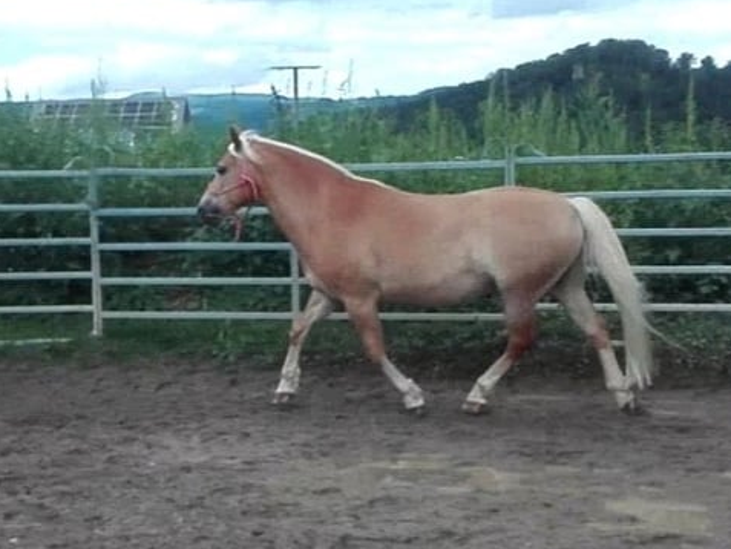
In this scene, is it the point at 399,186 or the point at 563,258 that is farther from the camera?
the point at 399,186

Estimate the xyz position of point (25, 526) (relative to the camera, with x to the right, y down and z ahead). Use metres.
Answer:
(-1.28, 0.95, 5.14)

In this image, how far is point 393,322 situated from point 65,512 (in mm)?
3591

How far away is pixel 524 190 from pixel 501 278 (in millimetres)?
499

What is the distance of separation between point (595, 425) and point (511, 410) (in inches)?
22.4

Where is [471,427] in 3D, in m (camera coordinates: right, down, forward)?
(0.54, 0.77, 6.84)

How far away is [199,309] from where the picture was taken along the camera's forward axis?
31.4ft

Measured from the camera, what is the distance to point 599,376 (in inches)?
310

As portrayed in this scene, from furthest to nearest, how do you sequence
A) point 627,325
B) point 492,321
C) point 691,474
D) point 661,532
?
point 492,321 > point 627,325 > point 691,474 > point 661,532

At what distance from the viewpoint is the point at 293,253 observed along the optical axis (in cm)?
878

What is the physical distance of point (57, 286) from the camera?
9.86m

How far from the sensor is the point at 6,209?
9.14m

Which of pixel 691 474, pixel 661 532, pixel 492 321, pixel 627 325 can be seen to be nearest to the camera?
pixel 661 532

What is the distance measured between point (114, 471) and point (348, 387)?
2193mm

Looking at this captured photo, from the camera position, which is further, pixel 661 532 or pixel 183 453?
pixel 183 453

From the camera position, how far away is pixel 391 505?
5349 millimetres

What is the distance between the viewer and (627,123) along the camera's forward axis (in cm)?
1131

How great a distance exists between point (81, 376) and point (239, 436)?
2042 millimetres

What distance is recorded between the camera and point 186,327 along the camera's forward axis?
9.37 m

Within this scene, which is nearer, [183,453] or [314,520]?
[314,520]

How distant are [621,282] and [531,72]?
593 cm

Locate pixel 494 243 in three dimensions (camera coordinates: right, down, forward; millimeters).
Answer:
(667, -163, 6999)

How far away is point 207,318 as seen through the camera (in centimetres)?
901
